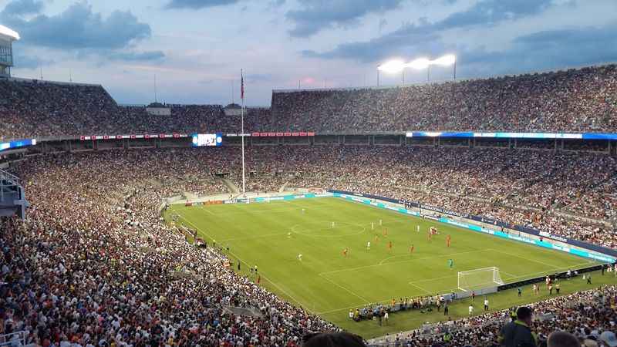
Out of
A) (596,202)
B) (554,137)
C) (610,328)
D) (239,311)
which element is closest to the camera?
(610,328)

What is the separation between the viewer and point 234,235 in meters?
52.0

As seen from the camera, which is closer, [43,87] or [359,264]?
[359,264]

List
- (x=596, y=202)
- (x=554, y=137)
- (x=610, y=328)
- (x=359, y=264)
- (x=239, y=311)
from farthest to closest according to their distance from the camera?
(x=554, y=137), (x=596, y=202), (x=359, y=264), (x=239, y=311), (x=610, y=328)

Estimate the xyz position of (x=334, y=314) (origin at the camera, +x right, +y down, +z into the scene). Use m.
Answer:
(1.64, 8.97, 31.50)

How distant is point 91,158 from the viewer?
74.8 m

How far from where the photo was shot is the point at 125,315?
59.2 ft

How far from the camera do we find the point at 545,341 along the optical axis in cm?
512

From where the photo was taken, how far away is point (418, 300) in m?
32.4

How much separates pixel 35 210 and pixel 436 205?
149ft

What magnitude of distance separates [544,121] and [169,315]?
57.2 m

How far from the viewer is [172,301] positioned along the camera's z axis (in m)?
23.3

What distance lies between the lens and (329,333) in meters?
2.64

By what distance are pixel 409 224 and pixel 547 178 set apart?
1765 centimetres

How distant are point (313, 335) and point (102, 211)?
4687 centimetres

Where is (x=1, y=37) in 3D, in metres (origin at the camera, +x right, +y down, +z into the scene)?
(-38.13, -16.93, 61.81)

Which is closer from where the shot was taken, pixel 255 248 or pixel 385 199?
pixel 255 248

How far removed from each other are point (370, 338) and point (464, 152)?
172 ft

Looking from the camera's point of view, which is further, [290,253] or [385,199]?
[385,199]

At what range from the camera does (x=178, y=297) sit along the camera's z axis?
80.6 ft

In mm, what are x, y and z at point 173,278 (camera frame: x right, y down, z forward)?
(-7790, 6093, 28766)

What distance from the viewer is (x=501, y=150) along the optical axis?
230 feet

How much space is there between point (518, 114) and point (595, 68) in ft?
37.0
